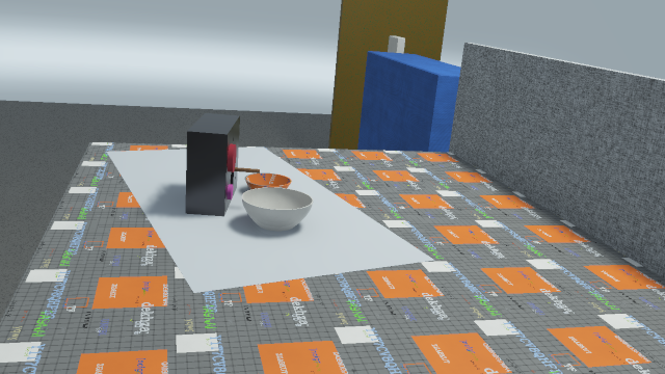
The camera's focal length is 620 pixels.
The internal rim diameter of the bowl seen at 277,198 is 108 mm.
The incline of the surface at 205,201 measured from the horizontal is 90°.
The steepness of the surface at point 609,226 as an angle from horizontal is 90°.
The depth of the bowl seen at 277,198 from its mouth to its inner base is 42 mm.
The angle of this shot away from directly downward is 73°.
